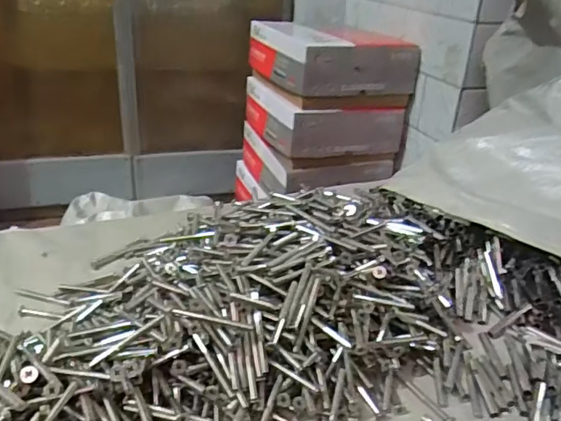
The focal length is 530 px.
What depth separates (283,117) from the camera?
47.85 inches

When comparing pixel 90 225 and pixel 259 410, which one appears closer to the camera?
pixel 259 410

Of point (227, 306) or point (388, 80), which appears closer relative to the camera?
point (227, 306)

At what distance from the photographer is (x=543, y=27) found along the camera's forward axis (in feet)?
2.824

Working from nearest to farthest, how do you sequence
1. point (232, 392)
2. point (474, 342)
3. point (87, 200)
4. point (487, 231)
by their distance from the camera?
point (232, 392), point (474, 342), point (487, 231), point (87, 200)

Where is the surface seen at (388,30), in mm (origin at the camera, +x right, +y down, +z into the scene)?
(264, -440, 1293)

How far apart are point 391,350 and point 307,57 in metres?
0.754

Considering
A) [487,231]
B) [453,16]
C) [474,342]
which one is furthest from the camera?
[453,16]

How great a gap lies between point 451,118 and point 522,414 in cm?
76.3

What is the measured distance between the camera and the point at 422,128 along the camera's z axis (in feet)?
4.002

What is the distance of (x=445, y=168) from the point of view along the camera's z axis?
2.505ft

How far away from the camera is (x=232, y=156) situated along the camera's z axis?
1.588 metres

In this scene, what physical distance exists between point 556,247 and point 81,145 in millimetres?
1320

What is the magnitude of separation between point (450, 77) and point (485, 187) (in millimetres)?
484

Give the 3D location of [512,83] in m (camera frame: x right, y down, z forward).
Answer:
(0.431, -0.237, 0.982)

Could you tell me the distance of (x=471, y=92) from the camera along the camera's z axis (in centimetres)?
108.4

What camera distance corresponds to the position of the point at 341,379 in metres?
0.495

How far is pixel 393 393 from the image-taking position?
0.515 meters

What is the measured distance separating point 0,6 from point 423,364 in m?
1.341

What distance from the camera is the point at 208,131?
5.146 ft

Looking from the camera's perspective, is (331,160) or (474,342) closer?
(474,342)

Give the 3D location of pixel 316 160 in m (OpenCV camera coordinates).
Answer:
(0.084, -0.118, 1.231)

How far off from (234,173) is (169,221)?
0.808 m
